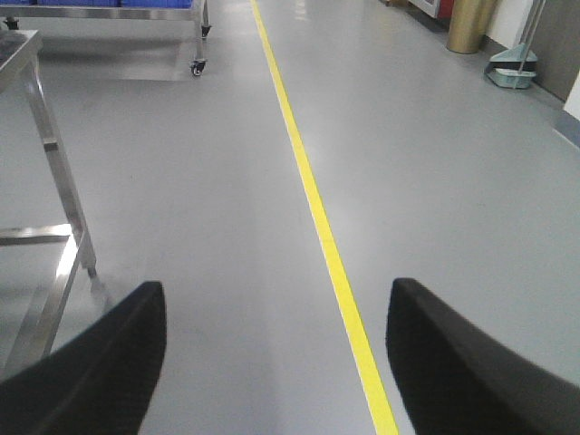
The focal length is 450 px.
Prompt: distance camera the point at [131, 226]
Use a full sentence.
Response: The depth of the point at [131, 226] is 1663 millimetres.

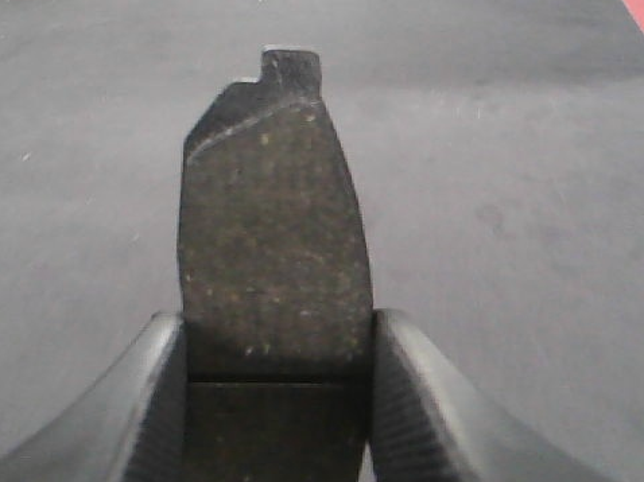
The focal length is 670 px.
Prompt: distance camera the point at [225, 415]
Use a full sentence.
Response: The depth of the point at [225, 415] is 125 millimetres.

